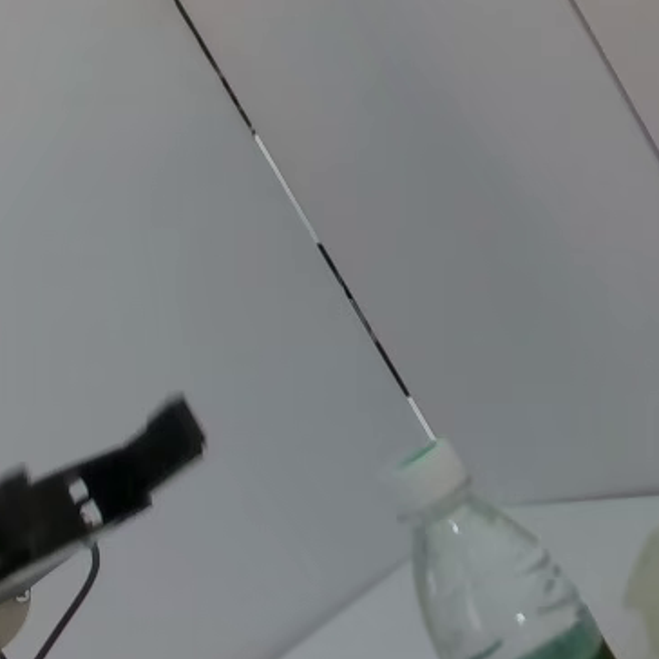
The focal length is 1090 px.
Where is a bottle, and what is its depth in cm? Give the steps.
Location: (522, 647)
Opposite edges: (440, 657), (571, 583)
Span in the image = √((571 − 440)² + (657 − 583)²) = 150 px
Physical span ≈ 5.7 cm
Distance from the camera = focal length × physical span ÷ span in the image = 1090 × 5.7 ÷ 150 = 41.4 cm
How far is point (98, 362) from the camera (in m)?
0.929
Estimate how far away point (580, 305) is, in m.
0.773
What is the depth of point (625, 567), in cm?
70.1
